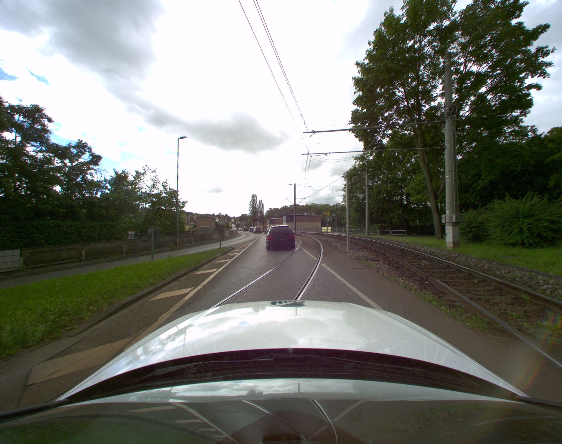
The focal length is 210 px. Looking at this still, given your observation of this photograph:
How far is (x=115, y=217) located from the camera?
14.8 m

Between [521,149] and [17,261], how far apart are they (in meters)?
27.4

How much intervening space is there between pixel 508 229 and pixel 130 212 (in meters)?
23.2

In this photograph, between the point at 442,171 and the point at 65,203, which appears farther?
the point at 442,171

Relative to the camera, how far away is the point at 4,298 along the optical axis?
13.2 ft

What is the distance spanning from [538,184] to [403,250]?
1134 centimetres

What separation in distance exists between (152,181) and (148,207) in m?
2.33

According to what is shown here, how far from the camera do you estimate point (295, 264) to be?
8.12 m

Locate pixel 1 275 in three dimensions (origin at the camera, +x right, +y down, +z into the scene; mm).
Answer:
(-11220, 2125, 8315)

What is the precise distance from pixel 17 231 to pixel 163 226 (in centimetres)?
949

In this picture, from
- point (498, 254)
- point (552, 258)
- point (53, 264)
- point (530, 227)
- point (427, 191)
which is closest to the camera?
point (552, 258)

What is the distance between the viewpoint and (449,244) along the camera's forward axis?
12571 millimetres

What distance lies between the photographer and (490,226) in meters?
12.0

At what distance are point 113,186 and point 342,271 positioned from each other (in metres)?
16.5

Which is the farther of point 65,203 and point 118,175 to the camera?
point 118,175

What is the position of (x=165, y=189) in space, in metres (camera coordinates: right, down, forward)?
(-11.12, -2.88, 19.66)

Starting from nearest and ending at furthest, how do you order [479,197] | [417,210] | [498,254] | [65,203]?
[498,254]
[65,203]
[479,197]
[417,210]

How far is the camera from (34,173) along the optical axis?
10.3m

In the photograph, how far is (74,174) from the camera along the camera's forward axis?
39.9ft

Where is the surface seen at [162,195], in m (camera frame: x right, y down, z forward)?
(-11.50, -2.32, 19.74)

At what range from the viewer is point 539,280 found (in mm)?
5385

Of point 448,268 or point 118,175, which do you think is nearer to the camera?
point 448,268

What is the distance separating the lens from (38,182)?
1060 centimetres
